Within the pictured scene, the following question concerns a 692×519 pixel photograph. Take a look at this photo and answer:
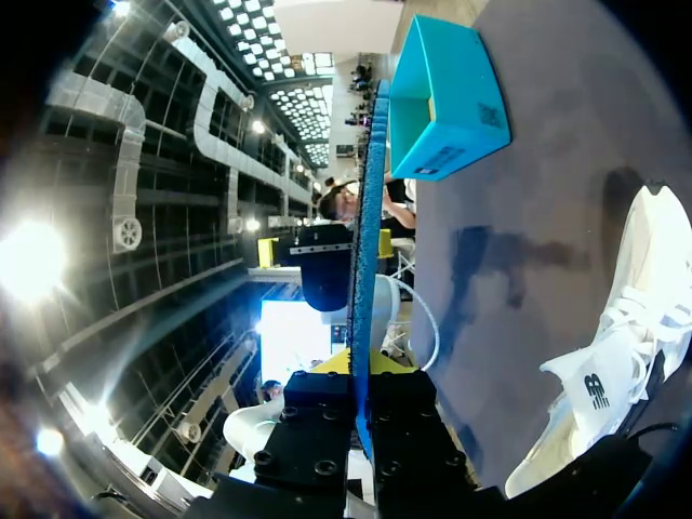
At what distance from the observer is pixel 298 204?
7.909 metres

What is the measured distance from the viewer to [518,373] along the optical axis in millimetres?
267

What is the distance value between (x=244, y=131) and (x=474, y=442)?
26.539 feet

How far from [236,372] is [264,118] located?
8445 mm

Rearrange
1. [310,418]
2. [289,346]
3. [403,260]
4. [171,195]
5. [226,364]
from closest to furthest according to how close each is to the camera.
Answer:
[310,418], [289,346], [403,260], [171,195], [226,364]

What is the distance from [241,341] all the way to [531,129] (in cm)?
763.8

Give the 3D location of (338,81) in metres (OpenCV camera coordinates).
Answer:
(-0.718, -5.994, 5.600)

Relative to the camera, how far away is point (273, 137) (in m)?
6.874

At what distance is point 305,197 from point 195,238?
4.281 m

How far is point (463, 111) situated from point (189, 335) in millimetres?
6092

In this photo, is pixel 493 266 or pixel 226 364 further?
pixel 226 364

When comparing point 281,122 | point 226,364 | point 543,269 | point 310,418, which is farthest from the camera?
point 281,122

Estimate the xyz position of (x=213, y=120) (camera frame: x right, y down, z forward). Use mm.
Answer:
(-4001, -3942, 4262)

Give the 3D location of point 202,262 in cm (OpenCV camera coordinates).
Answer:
(-416.5, -9.5, 495.1)

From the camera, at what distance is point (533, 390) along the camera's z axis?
22.2 cm

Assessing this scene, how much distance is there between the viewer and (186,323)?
161.22 inches

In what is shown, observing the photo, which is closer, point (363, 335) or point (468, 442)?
point (363, 335)

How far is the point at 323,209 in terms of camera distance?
1410 millimetres

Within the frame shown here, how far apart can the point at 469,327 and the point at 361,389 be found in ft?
1.473

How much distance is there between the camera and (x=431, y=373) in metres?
0.660

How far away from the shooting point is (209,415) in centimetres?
406.6

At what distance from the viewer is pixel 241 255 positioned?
6.534 meters
